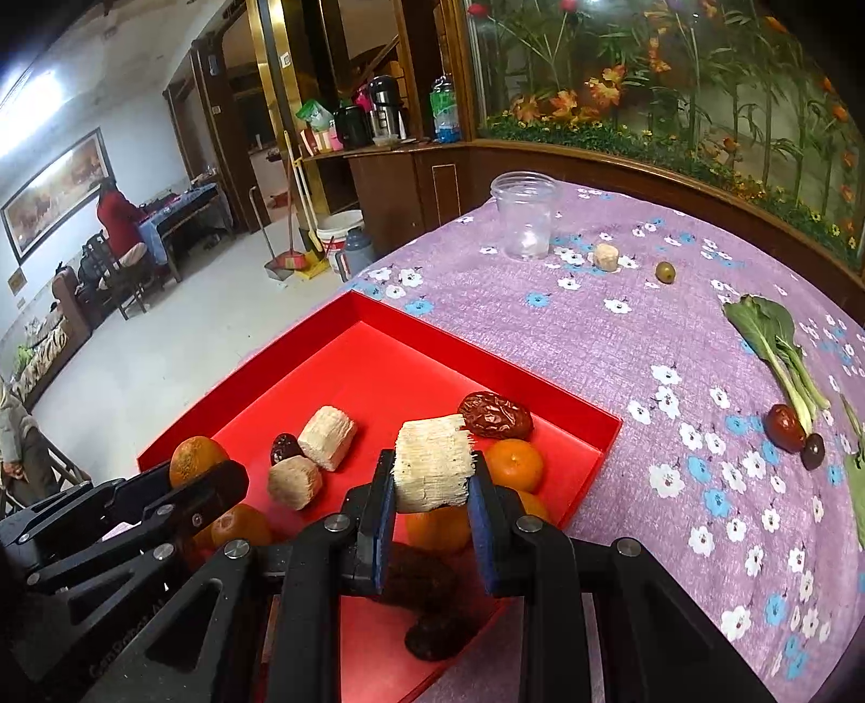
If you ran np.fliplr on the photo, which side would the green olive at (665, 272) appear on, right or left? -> left
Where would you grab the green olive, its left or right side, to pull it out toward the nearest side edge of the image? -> right
